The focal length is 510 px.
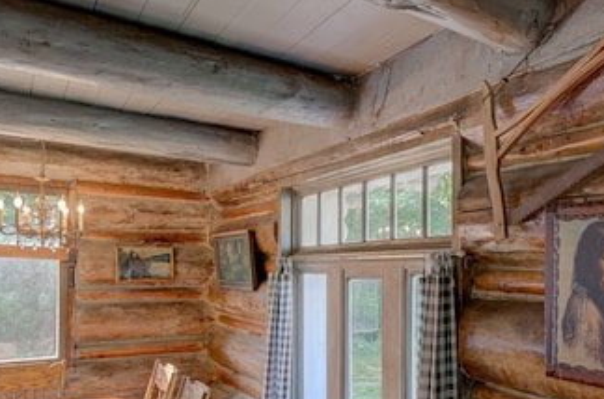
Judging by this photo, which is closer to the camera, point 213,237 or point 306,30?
point 306,30

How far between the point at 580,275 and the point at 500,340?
460mm

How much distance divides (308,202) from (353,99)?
3.31 feet

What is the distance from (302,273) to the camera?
12.2ft

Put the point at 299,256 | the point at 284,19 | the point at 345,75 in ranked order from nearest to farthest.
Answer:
1. the point at 284,19
2. the point at 345,75
3. the point at 299,256

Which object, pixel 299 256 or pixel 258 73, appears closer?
pixel 258 73

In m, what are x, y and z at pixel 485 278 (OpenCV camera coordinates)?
(0.80, 0.34, 2.08)

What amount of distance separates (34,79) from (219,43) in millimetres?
1297

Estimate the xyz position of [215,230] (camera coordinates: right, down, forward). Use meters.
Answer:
(-0.81, 0.33, 5.14)

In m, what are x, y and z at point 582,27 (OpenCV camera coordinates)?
(0.98, -0.59, 1.74)

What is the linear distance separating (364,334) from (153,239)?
108 inches

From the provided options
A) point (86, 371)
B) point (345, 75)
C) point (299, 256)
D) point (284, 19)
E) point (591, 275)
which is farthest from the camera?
point (86, 371)

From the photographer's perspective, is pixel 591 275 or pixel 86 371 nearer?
pixel 591 275

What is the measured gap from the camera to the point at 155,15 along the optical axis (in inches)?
98.1

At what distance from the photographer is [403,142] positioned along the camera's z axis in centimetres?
260

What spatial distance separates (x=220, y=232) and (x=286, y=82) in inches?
97.1

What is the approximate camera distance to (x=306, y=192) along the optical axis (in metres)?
3.76

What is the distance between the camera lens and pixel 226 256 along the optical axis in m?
4.69

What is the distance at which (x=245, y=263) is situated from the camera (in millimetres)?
4308

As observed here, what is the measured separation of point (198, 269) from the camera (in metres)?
5.19

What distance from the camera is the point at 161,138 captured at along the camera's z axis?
3956mm

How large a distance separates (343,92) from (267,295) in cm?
179

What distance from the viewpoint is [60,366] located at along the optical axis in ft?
12.9
